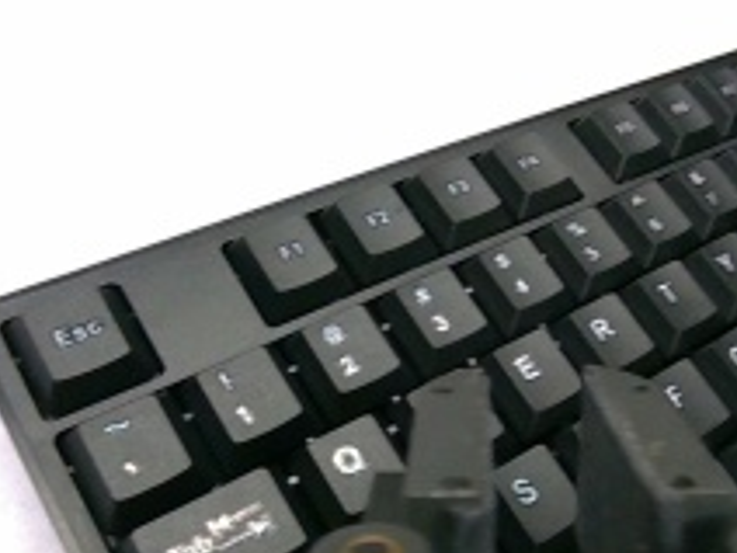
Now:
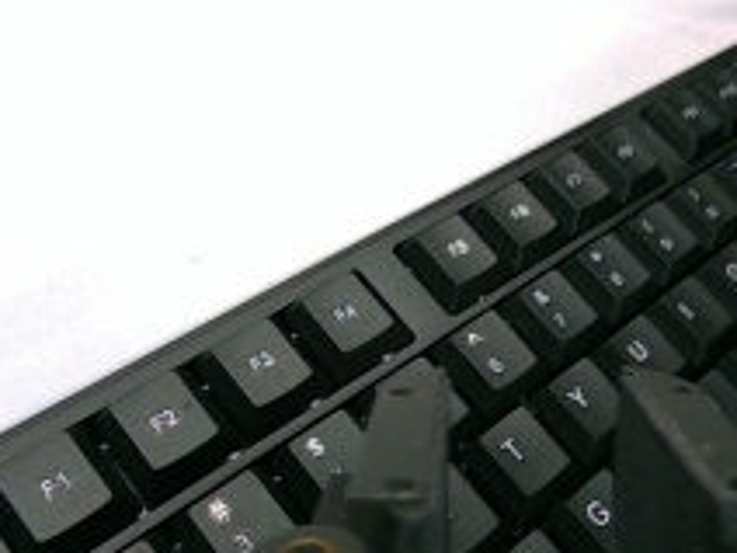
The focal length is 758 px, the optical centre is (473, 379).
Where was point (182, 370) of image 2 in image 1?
[392, 186]
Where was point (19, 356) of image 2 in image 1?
[242, 178]
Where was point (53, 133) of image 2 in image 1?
[274, 12]
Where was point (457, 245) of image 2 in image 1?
[626, 124]
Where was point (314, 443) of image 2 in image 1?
[501, 256]
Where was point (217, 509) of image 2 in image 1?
[420, 292]
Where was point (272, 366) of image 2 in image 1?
[469, 192]
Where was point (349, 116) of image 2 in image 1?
[521, 30]
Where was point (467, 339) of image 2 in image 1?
[632, 199]
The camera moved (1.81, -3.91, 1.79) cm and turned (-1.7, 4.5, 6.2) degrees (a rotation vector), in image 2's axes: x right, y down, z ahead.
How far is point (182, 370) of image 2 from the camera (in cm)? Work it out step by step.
Same point in image 1: (392, 186)
Lens distortion: small
With the camera's turn undone = (392, 186) rotated by (1.7, -4.5, -6.2) degrees = (308, 173)
Parallax in y = 173 - 370 = -197 px
Pixels from centre = 173 - 379 = -206 px
Depth = (focal length * move down - pixels from centre * move ahead) / parallax = (758 * (-3.91) - (-206) * 1.79) / (-197) = (-2963.78 - (-368.74)) / (-197) = -2595.04 / (-197) = 13.2 cm
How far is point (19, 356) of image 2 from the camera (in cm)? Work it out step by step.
Same point in image 1: (242, 178)
Lens distortion: small
With the camera's turn undone = (242, 178) rotated by (1.7, -4.5, -6.2) degrees = (150, 178)
Parallax in y = 178 - 356 = -178 px
Pixels from centre = 178 - 379 = -201 px
Depth = (focal length * move down - pixels from centre * move ahead) / parallax = (758 * (-3.91) - (-201) * 1.79) / (-178) = (-2963.78 - (-359.79)) / (-178) = -2603.99 / (-178) = 14.6 cm
